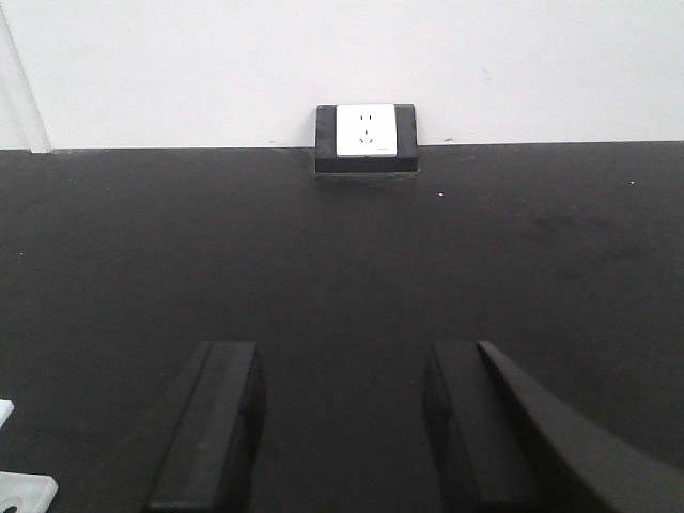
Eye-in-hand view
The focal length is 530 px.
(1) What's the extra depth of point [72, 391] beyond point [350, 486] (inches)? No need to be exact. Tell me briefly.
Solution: Roughly 3 inches.
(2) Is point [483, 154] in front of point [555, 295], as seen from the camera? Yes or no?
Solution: no
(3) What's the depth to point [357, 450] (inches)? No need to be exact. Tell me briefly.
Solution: Roughly 16 inches from the viewpoint.
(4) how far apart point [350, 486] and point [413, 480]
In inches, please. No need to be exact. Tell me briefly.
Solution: roughly 2 inches
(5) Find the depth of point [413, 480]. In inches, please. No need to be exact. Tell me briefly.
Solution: 15 inches, roughly.
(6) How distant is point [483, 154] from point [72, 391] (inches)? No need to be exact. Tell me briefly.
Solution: Estimated: 24 inches.
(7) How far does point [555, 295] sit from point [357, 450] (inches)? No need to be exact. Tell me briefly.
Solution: 10 inches
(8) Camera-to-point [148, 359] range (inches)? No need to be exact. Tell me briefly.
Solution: 19 inches or so.
